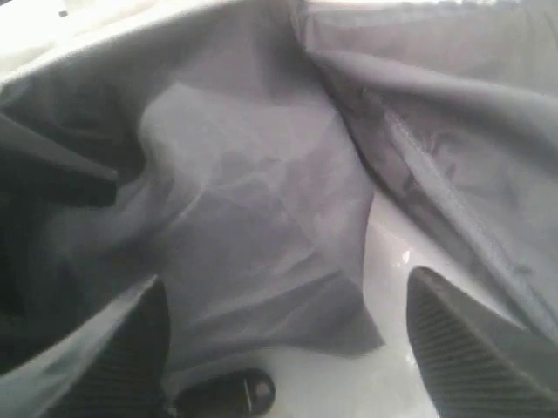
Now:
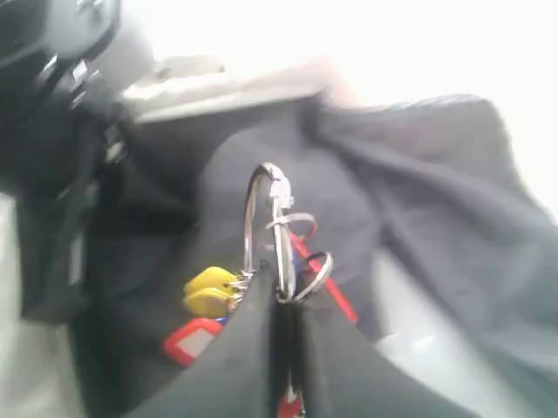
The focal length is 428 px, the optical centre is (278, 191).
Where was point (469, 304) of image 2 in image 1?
[509, 291]
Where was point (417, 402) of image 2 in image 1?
on the gripper
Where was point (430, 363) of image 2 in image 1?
hidden
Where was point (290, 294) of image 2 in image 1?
moved
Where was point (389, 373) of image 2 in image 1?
on the gripper
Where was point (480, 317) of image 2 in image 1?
[526, 312]
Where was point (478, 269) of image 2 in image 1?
[528, 233]
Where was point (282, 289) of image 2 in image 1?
moved
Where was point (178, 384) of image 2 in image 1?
on the gripper
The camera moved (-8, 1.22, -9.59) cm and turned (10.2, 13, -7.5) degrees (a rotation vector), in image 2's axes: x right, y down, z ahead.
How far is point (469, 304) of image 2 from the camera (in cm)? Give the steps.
Match in image 1: (509, 291)
Lens distortion: small
Without the rotation = (509, 291) rotated by (-10.2, -13, 7.5) degrees = (387, 386)
Shift in x = 387 - 469 = -82 px
Pixels from centre = 387 - 278 = 109 px
Depth = (focal length * move right - pixels from centre * move ahead) / shift = (428 * (-8) - 109 * (-9.59)) / (-82) = (-3424 - (-1045.31)) / (-82) = -2378.69 / (-82) = 29.0 cm
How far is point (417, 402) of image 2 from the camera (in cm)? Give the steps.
Match in image 1: it moves with the camera, so can't triangulate
Estimated depth: about 6.0 cm
